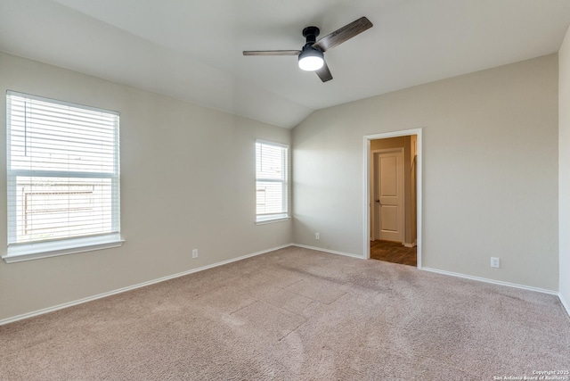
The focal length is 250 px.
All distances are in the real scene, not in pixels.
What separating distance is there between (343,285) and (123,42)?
364 centimetres

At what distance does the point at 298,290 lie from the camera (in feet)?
9.79

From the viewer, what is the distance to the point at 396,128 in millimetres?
3906

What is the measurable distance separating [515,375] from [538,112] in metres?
2.85

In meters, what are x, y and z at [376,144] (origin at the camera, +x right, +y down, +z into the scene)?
(2.16, -1.09, 5.89)

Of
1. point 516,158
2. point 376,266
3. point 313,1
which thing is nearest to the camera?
point 313,1

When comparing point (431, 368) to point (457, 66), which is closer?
point (431, 368)

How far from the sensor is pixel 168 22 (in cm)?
233

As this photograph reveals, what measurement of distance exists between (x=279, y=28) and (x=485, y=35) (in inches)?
82.5

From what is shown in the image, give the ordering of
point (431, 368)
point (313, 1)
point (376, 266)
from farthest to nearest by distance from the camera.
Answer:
point (376, 266), point (313, 1), point (431, 368)

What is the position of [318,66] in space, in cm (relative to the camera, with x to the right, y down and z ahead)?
(32, -120, 243)

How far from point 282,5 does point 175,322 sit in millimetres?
2967

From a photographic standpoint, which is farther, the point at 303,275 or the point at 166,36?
the point at 303,275

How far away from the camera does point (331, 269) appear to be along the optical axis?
12.2 feet

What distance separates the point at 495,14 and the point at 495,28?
233 mm

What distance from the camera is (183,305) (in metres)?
2.62

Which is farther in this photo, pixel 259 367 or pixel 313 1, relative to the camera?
pixel 313 1

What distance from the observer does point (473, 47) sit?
274 centimetres

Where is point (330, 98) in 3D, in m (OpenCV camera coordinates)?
(0.79, -1.58, 4.29)

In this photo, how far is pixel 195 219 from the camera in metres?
3.69

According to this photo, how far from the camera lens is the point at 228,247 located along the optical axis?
412 cm

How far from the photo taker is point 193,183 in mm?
3660

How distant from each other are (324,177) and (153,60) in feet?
10.6
